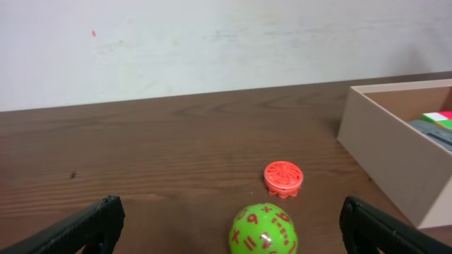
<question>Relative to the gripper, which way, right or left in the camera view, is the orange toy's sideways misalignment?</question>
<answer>right</answer>
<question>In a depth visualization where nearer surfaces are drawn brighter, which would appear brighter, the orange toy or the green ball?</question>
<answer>the green ball</answer>
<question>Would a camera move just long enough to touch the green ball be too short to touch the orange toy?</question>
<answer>yes</answer>
